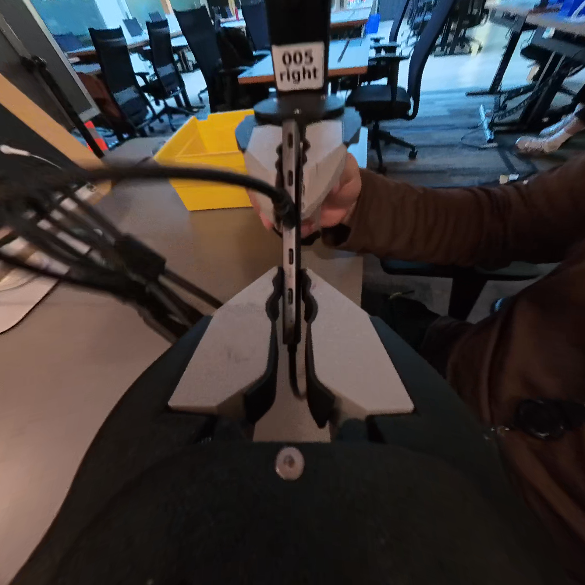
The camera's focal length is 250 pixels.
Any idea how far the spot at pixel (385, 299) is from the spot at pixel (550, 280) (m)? around 0.239 m
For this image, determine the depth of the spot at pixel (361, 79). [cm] around 190.0 cm
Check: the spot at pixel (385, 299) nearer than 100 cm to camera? yes
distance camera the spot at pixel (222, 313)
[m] around 0.096 m
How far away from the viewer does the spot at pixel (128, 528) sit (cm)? around 4.2 cm
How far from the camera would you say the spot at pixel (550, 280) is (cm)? around 26.0 cm
